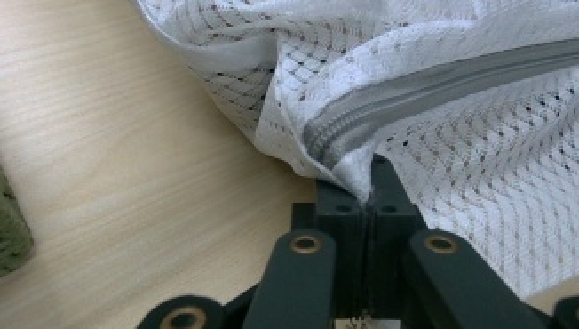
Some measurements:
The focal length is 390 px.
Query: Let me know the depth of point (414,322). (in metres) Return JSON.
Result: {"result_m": 0.070}
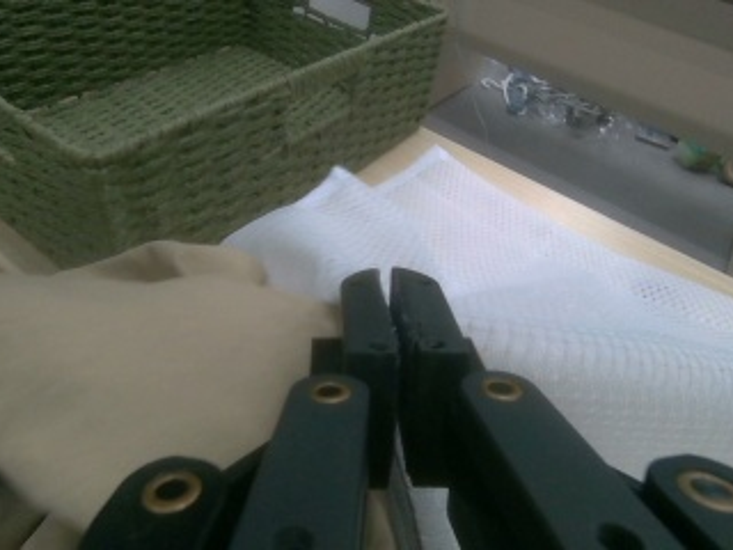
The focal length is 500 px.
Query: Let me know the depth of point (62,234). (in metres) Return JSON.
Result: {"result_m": 0.293}
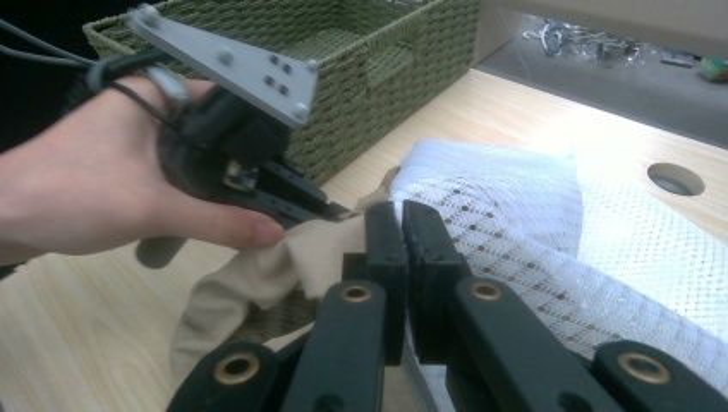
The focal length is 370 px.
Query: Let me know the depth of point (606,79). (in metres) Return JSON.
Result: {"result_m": 1.683}
